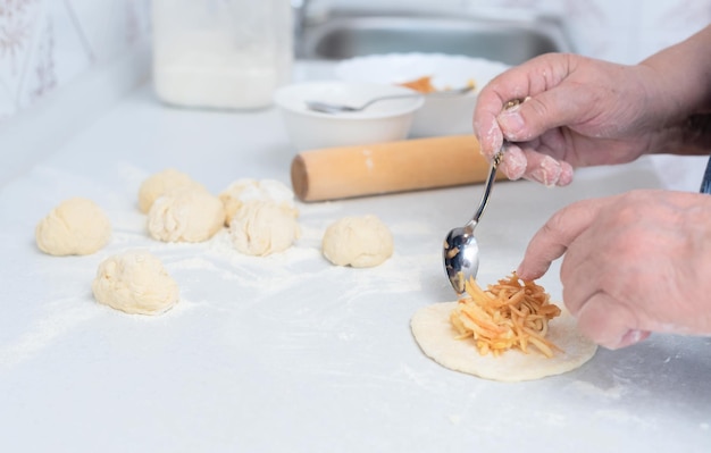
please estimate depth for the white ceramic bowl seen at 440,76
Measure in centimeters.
146.1 cm
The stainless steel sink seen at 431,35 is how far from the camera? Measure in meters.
1.869 m
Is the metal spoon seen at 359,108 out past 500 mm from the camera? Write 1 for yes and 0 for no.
1
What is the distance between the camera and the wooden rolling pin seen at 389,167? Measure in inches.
47.0 in
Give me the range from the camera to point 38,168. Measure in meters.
1.231 m
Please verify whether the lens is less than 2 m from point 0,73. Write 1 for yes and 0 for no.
1
